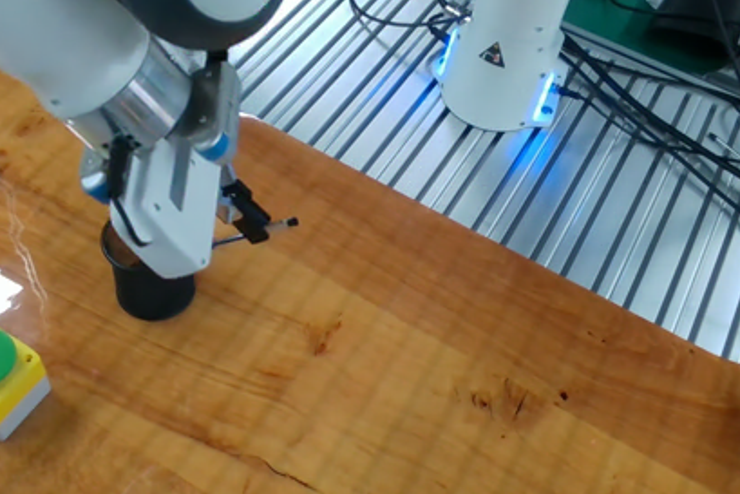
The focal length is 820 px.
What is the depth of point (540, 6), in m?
0.974
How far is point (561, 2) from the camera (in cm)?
98.5
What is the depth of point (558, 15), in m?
1.002
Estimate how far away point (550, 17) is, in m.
0.994
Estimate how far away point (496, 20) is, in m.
1.007
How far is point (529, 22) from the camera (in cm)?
99.3
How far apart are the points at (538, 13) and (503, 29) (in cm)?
4.7
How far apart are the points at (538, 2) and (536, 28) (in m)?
0.038
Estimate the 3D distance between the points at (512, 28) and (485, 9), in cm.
4.2
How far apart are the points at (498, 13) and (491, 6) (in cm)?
1.3
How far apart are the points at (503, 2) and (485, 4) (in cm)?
3.2
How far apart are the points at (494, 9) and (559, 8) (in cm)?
7.8
